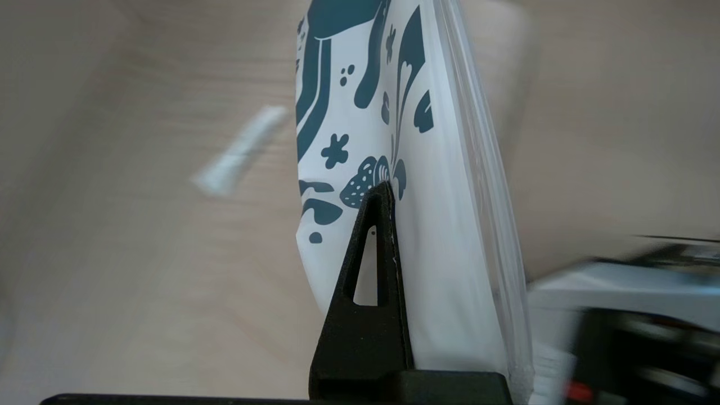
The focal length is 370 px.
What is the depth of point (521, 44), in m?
0.238
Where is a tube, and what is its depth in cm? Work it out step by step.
Location: (239, 154)
Opposite edges: (204, 193), (288, 109)
Size in pixels = sqrt((288 - 204)^2 + (193 - 109)^2) = 119 px
Actual size ≈ 8.3 cm
Distance from the camera = focal length * actual size / size in pixels = 370 * 8.3 / 119 = 25.8 cm
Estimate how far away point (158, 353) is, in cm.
21.3
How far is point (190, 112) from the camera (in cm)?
29.0
